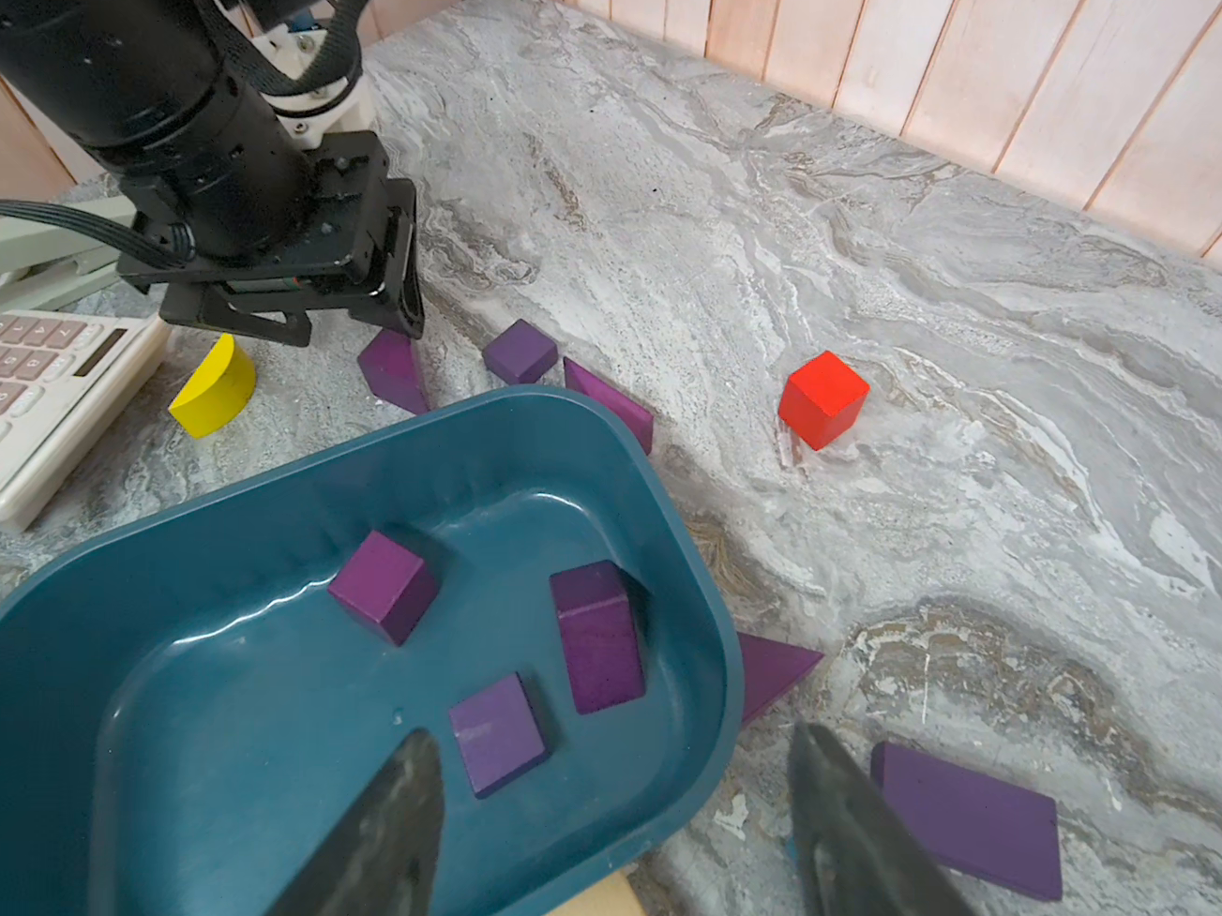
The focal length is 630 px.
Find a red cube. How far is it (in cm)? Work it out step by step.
Location: (824, 392)
Edge pixels: (796, 372), (850, 427)
Apparent span = √((850 − 796)² + (427 − 372)²) = 77 px
True span ≈ 3.8 cm
Depth = focal length × true span / apparent span = 630 × 3.8 / 77 = 31.1 cm
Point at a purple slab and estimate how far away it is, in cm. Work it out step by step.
Location: (493, 720)
Edge pixels: (460, 749), (534, 721)
Apparent span = √((534 − 460)² + (749 − 721)²) = 79 px
True span ≈ 2.9 cm
Depth = focal length × true span / apparent span = 630 × 2.9 / 79 = 23.1 cm
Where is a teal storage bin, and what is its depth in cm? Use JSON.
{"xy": [168, 712], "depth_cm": 26.2}
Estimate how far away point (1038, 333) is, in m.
0.38
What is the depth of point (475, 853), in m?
0.23
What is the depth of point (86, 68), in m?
0.17
